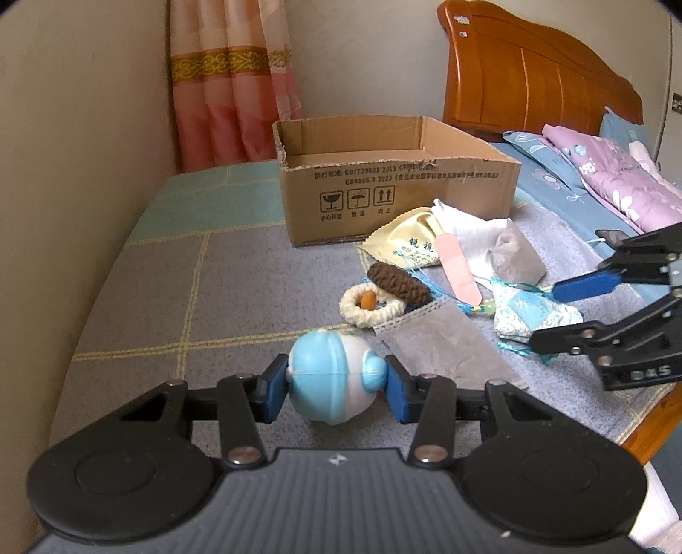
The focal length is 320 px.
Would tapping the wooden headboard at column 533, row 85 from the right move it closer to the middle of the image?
Yes
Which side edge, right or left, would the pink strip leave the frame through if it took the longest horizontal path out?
Left
